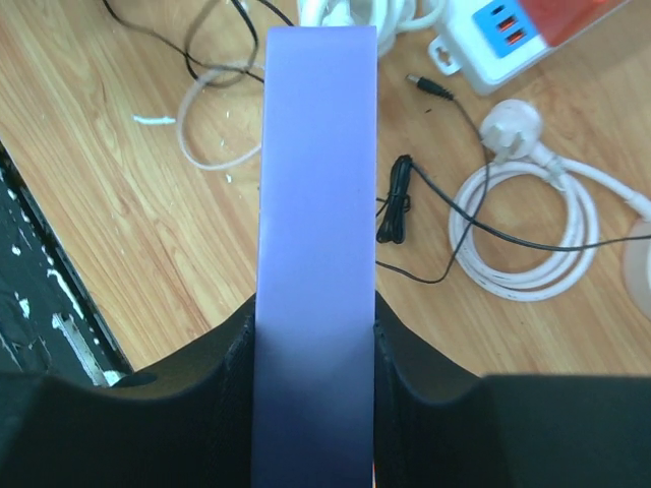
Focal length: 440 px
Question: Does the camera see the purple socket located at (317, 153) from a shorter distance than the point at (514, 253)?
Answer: yes

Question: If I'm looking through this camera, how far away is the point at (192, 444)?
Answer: 6.5cm

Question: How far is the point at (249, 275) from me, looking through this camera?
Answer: 32.3cm

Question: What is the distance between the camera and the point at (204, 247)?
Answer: 32.5cm

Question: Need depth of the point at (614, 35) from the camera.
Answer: 29.5cm

